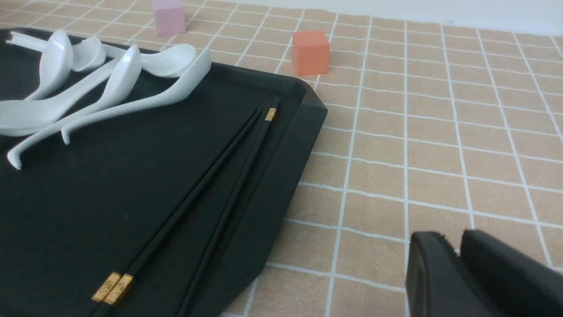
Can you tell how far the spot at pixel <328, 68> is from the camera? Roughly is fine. 46 cm
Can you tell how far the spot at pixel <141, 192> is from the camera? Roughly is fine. 31 cm
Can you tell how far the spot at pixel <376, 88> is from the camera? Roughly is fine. 44 cm
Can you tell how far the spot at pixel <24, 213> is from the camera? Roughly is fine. 29 cm
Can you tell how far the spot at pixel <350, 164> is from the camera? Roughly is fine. 35 cm
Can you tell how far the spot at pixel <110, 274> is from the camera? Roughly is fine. 26 cm
